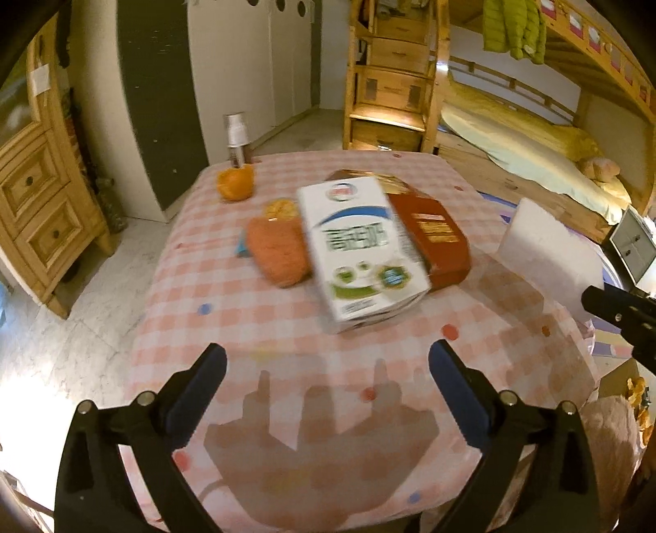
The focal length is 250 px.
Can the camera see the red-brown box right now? yep
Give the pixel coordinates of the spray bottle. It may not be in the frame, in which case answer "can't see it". column 236, row 140
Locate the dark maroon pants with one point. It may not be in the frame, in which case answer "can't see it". can't see it
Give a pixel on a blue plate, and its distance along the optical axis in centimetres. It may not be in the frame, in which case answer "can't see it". can't see it
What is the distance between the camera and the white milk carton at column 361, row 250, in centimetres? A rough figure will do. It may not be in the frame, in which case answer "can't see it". 17 centimetres
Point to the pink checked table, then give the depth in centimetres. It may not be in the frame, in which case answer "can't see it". column 254, row 320, 18 centimetres
